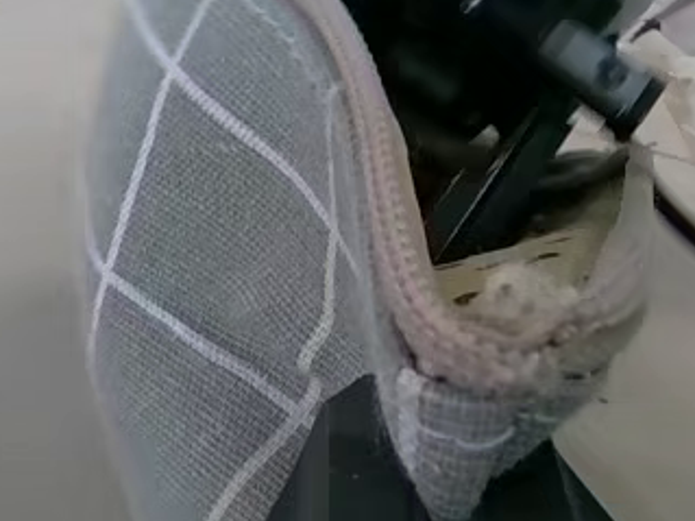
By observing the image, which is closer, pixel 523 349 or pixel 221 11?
pixel 523 349

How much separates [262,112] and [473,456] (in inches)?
2.33

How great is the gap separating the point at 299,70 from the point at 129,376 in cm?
5.3

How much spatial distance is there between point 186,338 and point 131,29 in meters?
0.05

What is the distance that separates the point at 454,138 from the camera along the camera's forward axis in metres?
0.17

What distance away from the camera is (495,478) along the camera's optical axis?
6.8cm

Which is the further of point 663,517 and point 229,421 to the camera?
point 663,517

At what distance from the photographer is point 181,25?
121mm

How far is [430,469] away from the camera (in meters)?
0.06

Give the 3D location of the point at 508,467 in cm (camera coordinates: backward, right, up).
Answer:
(-6.8, 1.3, -1.7)

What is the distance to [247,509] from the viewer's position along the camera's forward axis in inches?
4.37

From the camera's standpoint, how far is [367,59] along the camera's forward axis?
95 millimetres

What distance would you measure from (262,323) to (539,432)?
51 mm

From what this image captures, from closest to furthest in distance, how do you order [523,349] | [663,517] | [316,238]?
1. [523,349]
2. [316,238]
3. [663,517]

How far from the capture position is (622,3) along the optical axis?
17.0 cm

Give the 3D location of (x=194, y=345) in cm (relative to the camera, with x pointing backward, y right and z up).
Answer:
(-11.7, -2.1, -1.2)

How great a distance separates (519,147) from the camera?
0.523 ft

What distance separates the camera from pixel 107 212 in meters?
0.13

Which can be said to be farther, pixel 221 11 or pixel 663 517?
pixel 663 517

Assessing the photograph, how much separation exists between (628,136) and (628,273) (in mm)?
92

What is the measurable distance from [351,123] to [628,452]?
152 mm

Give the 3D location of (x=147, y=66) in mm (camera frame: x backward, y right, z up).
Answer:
(-126, -29, 28)

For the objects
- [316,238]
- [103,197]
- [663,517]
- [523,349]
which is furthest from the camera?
[663,517]
